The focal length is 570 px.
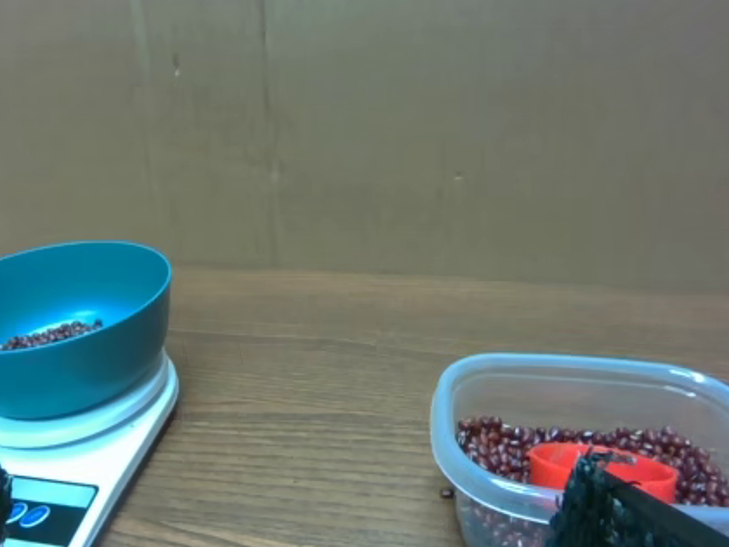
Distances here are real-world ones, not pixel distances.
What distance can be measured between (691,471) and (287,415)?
24.4cm

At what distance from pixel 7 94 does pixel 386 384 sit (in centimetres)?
54.5

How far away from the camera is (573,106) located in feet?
1.80

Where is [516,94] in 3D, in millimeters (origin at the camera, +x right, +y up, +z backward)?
(139, 166, -550)

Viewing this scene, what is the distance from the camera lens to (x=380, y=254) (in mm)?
631

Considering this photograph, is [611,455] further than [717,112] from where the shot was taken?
No

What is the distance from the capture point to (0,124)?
0.62 m

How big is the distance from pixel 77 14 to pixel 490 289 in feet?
1.71

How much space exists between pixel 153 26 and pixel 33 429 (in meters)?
0.42

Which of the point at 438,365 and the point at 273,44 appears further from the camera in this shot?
the point at 273,44

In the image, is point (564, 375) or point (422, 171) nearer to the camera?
point (564, 375)

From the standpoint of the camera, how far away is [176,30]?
559 millimetres

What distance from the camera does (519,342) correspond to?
1.671 feet

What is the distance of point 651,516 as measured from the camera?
78mm

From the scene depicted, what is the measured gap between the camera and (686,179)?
1.855ft

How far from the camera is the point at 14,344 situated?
15.40 inches

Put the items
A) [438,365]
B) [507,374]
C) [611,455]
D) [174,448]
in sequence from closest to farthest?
[611,455] → [507,374] → [174,448] → [438,365]

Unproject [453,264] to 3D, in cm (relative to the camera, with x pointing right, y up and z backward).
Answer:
(9.4, 0.9, -62.6)

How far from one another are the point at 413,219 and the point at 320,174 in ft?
0.36

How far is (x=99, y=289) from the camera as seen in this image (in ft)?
1.44

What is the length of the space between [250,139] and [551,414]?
0.41m

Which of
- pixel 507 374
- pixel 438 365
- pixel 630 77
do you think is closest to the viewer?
pixel 507 374

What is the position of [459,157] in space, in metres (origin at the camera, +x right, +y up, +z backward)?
(0.092, 0.115, -0.580)
